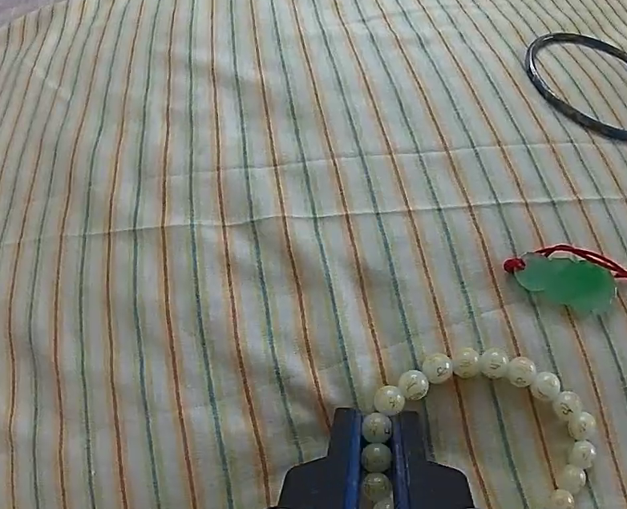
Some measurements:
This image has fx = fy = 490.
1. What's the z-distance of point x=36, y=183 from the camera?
162 mm
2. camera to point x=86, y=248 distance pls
145 mm
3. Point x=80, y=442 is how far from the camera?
115 mm
